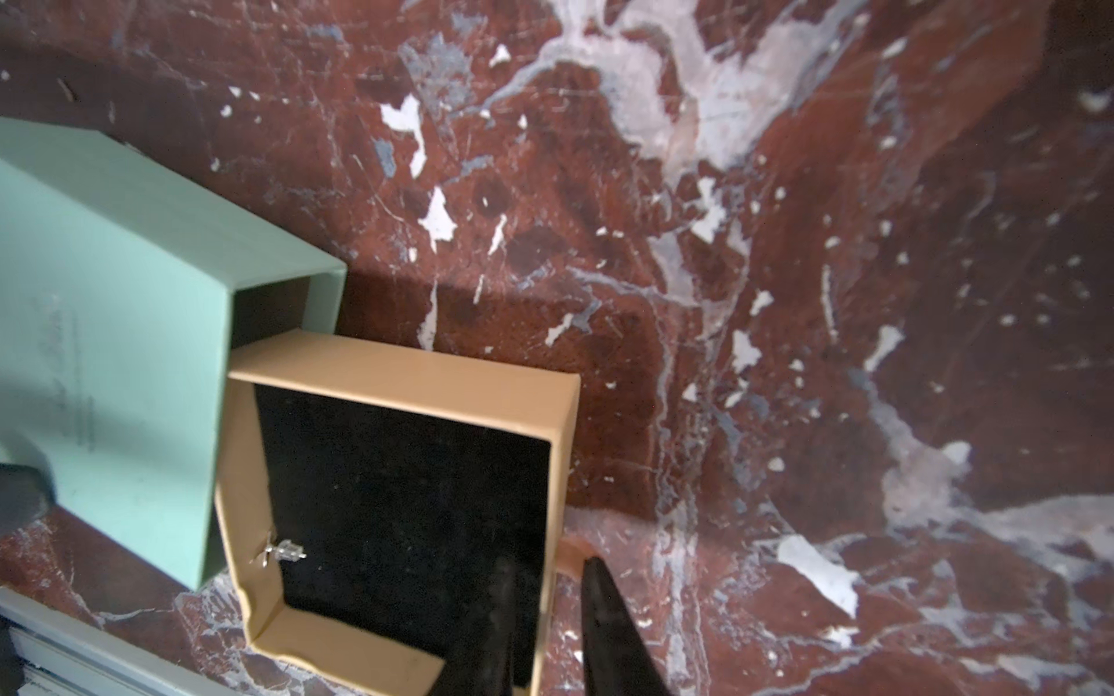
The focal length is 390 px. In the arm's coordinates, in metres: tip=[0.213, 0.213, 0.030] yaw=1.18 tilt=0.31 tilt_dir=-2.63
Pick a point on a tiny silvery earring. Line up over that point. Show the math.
Tiny silvery earring: at (281, 551)
Where the gripper would land: (546, 573)
Gap right in the image ≈ -0.081 m
Gap up in the image ≈ -0.011 m, after correcting for the viewing angle (in raw pixels, the point is above the landing spot)
Image right, in the arm's axes = (cos(yaw), sin(yaw)) = (cos(1.18), sin(1.18)) = (0.381, 0.925)
Image up, in the arm's axes = (-sin(yaw), cos(yaw)) = (-0.925, 0.381)
Move = gap right × image right + gap up × image up = -0.081 × (0.381, 0.925) + (-0.011) × (-0.925, 0.381) = (-0.021, -0.079) m
Goal = tip + move = (0.213, 0.213) + (-0.021, -0.079) = (0.192, 0.134) m
Length of the move = √((-0.021)² + (-0.079)²) = 0.082 m
Lined up before the move (within 0.02 m)? 0.082 ≥ 0.02, so no
